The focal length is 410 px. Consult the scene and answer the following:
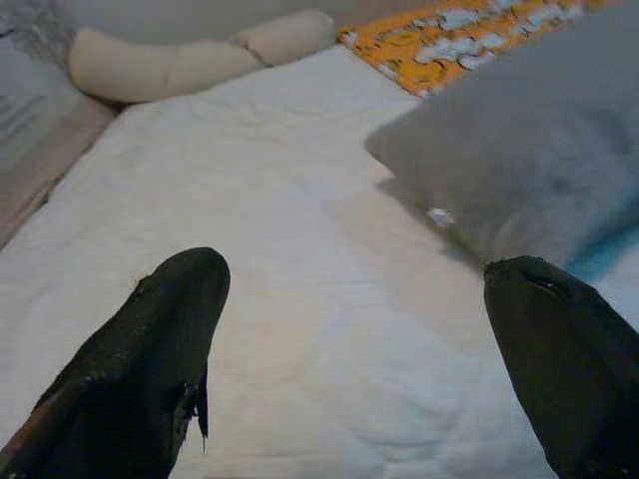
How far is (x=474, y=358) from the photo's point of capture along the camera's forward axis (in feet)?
1.007

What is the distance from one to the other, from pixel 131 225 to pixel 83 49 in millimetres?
721

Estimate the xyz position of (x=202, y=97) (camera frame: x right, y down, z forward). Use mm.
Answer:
(-303, -361, 1033)

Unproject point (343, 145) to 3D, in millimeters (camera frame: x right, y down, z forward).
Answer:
(34, -147, 636)

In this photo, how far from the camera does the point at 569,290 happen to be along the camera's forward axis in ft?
0.244

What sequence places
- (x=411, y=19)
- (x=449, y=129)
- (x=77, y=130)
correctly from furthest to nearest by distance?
(x=411, y=19)
(x=77, y=130)
(x=449, y=129)

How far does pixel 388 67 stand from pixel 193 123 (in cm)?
43.7

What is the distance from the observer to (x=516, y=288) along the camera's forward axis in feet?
0.284

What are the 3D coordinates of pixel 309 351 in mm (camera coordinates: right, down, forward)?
(-11, 94, 346)

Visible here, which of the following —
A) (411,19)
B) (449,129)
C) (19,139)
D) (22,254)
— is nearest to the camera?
(449,129)

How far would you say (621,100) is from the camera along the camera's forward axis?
0.289 meters

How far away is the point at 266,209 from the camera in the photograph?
0.540m

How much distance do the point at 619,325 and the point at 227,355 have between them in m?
0.335

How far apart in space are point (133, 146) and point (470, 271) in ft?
2.510

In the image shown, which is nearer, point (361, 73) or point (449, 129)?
point (449, 129)

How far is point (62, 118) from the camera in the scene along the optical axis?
3.092ft

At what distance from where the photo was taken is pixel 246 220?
531mm

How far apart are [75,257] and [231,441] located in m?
0.385

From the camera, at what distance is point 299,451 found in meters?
0.298

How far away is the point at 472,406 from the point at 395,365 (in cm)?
6.1

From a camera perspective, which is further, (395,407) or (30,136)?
(30,136)

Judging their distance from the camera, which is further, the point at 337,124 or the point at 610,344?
the point at 337,124

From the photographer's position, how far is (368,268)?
403mm
